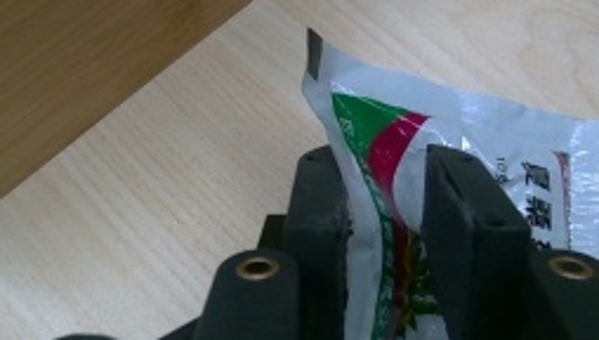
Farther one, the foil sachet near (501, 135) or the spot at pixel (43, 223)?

The spot at pixel (43, 223).

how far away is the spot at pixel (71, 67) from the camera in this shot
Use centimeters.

12.1 centimeters.

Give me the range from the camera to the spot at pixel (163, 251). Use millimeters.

125 millimeters.

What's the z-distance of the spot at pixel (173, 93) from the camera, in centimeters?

14.1 centimeters.

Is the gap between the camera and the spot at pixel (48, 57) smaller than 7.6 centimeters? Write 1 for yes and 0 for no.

0

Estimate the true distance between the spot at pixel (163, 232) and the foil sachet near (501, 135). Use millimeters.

81 millimeters.

